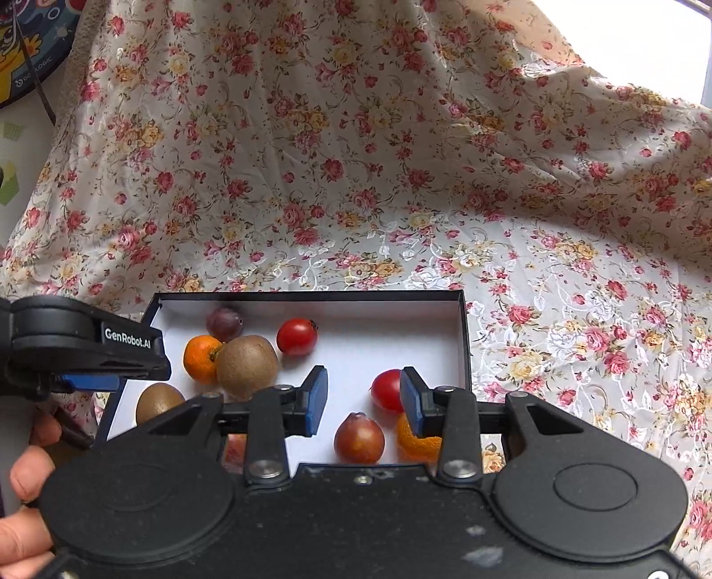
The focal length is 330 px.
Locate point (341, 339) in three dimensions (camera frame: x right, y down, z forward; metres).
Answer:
(-0.021, 0.041, 0.291)

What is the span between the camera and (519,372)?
0.812 feet

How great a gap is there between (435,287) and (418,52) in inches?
9.98

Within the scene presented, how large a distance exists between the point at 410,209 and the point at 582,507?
1.252ft

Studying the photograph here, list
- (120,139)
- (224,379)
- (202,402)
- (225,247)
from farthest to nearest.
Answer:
(225,247)
(120,139)
(224,379)
(202,402)

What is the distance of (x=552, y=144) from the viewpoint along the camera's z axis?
318mm

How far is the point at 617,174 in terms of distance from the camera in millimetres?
277

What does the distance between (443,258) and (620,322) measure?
7.86 inches

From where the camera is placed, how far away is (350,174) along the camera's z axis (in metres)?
0.385

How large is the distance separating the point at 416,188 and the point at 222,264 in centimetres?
25.8

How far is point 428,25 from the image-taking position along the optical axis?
27.3 cm

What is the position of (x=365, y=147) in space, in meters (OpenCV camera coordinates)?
(-0.001, -0.175, 0.374)

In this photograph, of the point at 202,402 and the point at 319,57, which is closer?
the point at 202,402

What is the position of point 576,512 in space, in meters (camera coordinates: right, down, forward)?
(0.036, 0.037, 0.039)

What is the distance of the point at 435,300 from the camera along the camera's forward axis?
0.875ft

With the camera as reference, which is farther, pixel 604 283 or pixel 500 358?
pixel 604 283

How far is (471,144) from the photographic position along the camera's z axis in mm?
339

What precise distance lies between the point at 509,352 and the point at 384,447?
131 mm

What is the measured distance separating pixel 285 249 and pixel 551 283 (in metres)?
0.306

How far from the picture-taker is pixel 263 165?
36.3cm

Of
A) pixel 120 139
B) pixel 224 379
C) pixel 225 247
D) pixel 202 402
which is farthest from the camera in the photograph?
pixel 225 247

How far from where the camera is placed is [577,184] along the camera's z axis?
311mm

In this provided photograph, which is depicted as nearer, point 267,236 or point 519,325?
point 519,325
